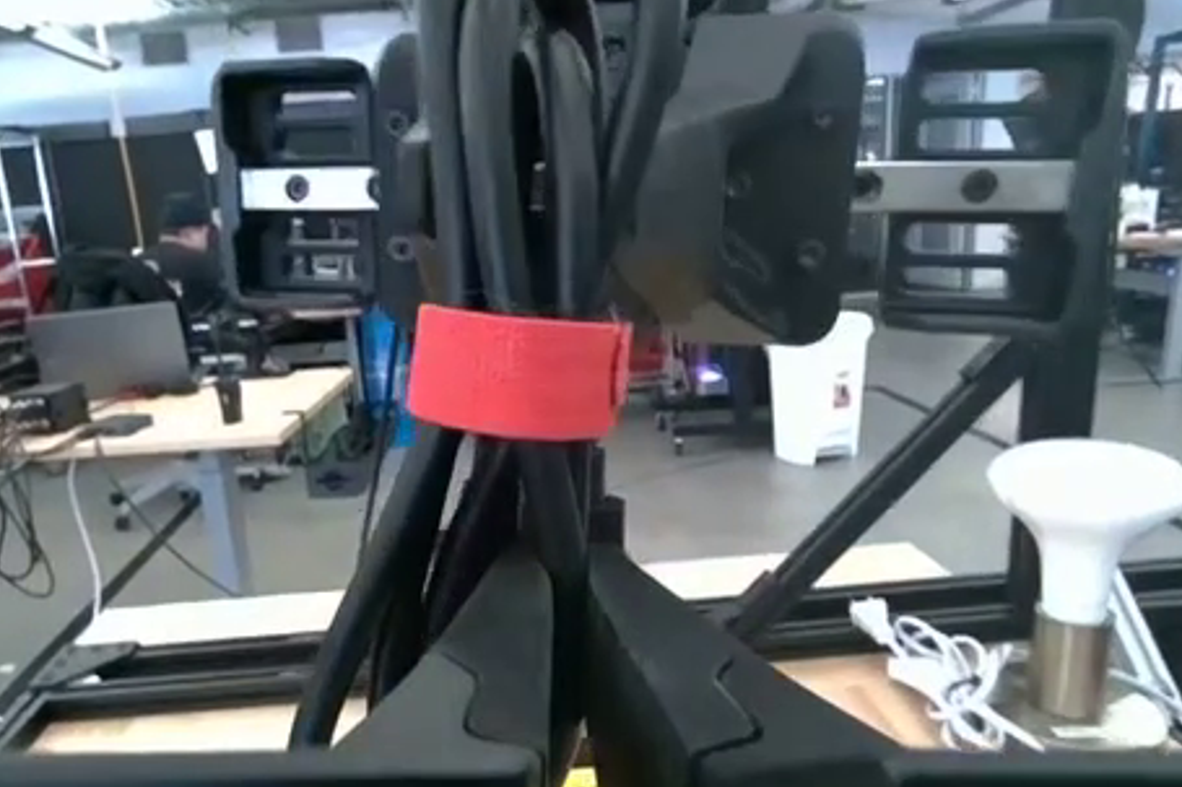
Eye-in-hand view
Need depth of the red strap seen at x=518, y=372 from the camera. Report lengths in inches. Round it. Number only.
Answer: 4
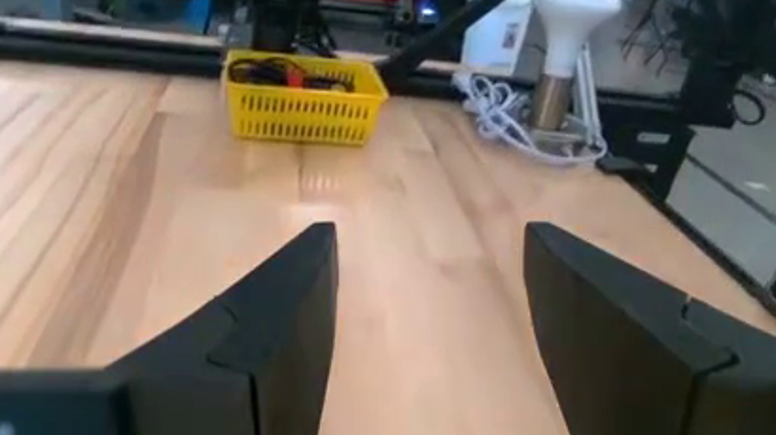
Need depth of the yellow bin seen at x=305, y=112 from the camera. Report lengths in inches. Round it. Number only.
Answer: 23
